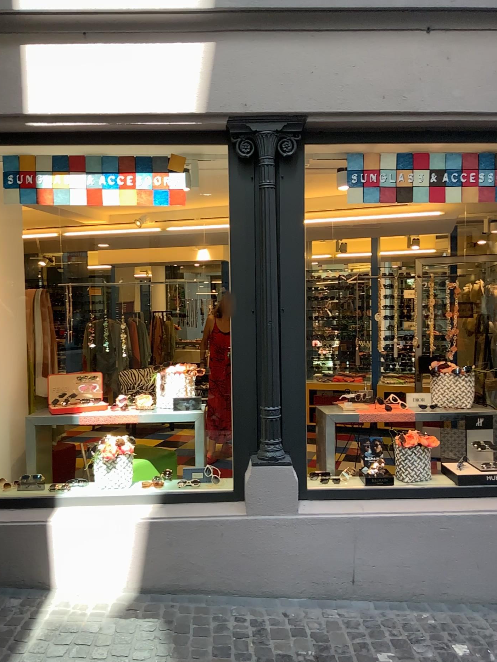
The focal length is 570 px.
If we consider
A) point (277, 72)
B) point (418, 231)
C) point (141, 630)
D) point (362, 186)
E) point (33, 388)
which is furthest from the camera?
point (418, 231)

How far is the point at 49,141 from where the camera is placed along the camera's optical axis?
3.33 metres

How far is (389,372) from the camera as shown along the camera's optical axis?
4.18 m

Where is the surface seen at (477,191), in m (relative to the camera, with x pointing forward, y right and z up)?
(3.40, 1.37, 0.84)

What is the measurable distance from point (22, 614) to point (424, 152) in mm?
3460

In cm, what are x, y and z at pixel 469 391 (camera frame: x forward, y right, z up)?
(402, 157, -43)

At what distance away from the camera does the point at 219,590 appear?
333 cm

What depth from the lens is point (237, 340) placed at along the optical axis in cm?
340

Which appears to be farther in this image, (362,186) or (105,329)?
(105,329)

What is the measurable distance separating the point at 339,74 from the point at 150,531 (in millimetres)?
2827

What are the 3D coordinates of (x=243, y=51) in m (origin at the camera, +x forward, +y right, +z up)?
(3.15, -0.03, 1.56)

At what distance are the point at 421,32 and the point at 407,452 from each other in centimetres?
250

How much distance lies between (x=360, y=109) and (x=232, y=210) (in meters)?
0.92

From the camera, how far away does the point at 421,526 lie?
132 inches

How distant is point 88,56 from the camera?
313cm

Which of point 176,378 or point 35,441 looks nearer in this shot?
point 176,378

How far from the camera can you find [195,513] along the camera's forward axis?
3316 mm

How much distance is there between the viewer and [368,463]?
12.2 ft

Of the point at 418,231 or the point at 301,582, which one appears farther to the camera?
the point at 418,231

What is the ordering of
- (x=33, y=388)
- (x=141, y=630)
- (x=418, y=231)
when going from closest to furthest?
(x=141, y=630) → (x=33, y=388) → (x=418, y=231)

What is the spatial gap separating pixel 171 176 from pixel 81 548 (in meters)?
2.24

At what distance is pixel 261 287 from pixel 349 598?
1.91 meters

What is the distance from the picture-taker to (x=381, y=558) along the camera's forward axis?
3.36m
